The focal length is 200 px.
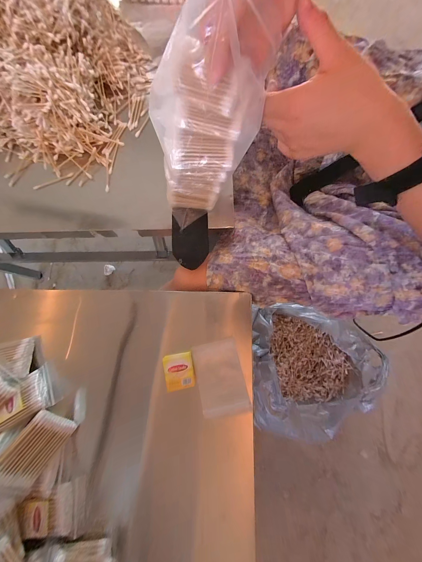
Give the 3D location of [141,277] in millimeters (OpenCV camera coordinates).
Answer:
(-296, -13, 856)

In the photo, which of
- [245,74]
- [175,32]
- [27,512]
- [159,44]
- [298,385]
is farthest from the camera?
[298,385]

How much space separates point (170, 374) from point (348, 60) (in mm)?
394

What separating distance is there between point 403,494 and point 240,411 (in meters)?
0.926

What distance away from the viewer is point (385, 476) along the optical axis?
0.721 metres

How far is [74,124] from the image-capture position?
333 millimetres

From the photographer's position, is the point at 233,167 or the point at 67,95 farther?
the point at 67,95

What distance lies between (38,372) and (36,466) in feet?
0.379

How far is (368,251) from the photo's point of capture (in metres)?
0.270

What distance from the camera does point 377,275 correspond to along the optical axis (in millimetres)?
272

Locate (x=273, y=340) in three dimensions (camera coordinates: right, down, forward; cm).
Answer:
(21.8, 20.8, 70.2)

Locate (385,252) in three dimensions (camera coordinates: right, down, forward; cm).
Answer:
(22.6, -3.7, 25.9)

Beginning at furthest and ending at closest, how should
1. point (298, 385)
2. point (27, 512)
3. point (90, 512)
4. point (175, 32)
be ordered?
point (298, 385) > point (90, 512) > point (27, 512) > point (175, 32)

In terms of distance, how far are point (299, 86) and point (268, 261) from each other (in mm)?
195

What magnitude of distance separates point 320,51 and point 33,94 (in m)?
0.413

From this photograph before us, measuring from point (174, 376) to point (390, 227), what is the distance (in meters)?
0.357

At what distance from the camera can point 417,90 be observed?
0.900 feet

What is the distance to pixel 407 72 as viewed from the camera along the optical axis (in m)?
0.288

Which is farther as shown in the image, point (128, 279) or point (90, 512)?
point (128, 279)

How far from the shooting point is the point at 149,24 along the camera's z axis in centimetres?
39.4

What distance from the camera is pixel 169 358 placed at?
29.4 centimetres

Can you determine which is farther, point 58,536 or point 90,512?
point 90,512

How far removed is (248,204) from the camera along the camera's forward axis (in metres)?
0.417
